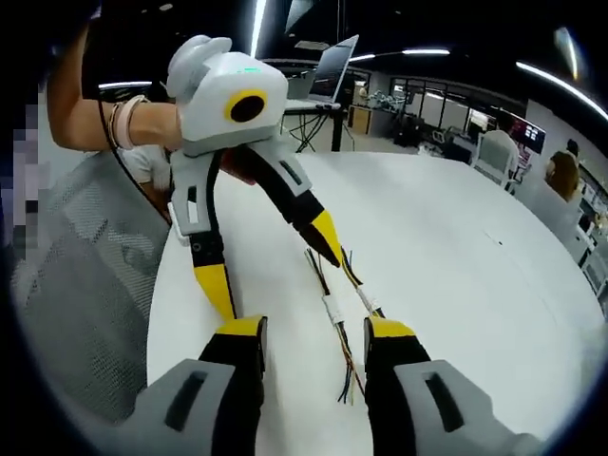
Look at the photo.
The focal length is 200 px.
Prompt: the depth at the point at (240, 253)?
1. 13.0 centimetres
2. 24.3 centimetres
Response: 2

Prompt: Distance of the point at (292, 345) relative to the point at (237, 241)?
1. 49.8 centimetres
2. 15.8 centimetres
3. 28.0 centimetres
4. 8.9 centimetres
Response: 2

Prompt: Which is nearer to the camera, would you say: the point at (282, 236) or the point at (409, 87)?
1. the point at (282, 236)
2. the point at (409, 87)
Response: 1

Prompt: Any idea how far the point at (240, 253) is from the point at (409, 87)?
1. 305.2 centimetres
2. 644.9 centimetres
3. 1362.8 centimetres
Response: 2

